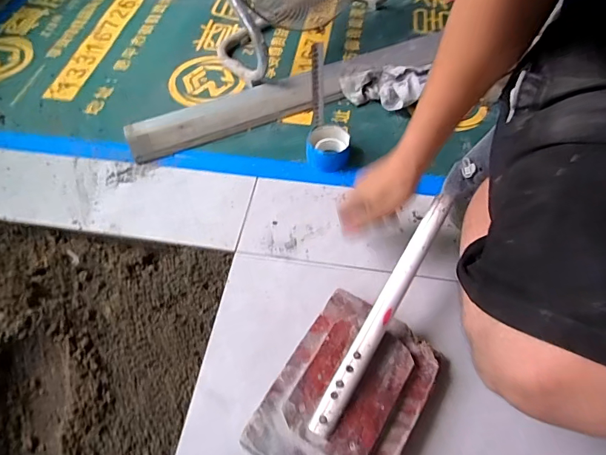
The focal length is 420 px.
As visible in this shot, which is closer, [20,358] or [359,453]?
[359,453]

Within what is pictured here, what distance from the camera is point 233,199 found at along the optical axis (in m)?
0.699

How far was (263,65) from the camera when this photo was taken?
0.815 meters

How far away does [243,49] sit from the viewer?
0.931 meters

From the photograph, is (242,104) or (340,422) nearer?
(340,422)

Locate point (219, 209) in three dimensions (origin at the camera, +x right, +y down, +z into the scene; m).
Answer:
(-0.139, -0.030, 0.687)

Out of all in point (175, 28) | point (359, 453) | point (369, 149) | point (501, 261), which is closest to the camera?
point (501, 261)

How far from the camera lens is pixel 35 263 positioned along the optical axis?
690 mm

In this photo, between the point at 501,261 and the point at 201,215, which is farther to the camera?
the point at 201,215

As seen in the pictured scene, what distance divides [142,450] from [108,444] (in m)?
0.042

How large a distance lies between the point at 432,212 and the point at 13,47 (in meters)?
1.002

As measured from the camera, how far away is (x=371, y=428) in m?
0.446

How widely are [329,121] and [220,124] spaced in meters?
0.210

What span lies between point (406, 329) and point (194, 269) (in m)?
0.319

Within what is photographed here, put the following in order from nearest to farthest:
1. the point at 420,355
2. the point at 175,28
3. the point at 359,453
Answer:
the point at 359,453 → the point at 420,355 → the point at 175,28

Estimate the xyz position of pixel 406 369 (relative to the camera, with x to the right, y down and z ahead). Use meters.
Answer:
(0.121, 0.165, 0.485)

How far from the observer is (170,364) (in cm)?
55.0

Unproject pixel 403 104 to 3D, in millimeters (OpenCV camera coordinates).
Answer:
(189, -232, 785)

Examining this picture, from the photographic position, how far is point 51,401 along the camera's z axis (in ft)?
1.745

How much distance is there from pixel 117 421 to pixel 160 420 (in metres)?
0.053

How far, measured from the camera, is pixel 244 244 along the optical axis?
25.37 inches

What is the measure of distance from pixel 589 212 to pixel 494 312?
0.312ft

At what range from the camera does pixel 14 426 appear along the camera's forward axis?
508 millimetres
